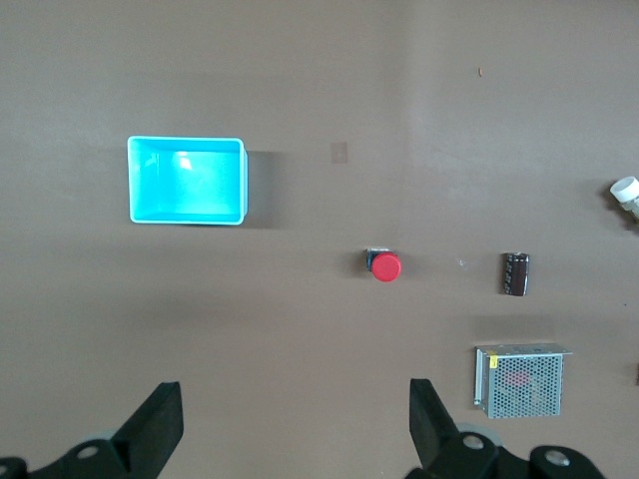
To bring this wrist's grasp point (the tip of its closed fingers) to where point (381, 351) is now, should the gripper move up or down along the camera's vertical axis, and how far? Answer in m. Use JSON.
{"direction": "down", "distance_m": 0.104}

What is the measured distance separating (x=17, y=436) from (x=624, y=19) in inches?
42.76

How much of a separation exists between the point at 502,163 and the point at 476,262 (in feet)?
0.495

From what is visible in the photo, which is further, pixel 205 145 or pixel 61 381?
pixel 61 381

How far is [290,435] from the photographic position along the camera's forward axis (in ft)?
1.995

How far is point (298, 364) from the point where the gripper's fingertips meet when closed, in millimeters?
448

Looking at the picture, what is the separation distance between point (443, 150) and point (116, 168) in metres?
0.472

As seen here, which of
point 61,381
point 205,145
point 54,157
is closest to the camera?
point 205,145

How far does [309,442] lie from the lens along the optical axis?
0.610 m

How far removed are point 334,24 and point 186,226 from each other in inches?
13.93

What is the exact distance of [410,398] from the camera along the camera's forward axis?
0.148 meters

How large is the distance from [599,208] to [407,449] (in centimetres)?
47.5

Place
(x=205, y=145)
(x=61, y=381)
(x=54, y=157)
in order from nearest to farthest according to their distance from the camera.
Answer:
(x=205, y=145) < (x=54, y=157) < (x=61, y=381)

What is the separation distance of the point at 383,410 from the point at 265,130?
46.3 cm

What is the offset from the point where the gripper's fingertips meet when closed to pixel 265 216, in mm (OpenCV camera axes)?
(-73, -103, 401)

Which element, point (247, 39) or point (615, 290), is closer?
point (247, 39)

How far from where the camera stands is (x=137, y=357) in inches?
23.09

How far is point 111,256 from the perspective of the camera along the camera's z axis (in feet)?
1.861

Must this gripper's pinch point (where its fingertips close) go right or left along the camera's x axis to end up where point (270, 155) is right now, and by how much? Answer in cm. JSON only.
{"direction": "left", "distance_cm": 6.5}

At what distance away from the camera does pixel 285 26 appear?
0.532 metres

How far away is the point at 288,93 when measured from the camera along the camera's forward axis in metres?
0.544

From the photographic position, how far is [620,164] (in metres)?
0.565

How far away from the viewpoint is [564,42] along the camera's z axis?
1.776ft

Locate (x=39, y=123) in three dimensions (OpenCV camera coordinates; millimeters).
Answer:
(-400, -170, 541)

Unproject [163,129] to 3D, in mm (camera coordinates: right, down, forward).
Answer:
(-226, -163, 547)

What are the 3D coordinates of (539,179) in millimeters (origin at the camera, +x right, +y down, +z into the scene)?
(319, -95, 565)

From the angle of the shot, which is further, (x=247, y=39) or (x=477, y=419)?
(x=477, y=419)
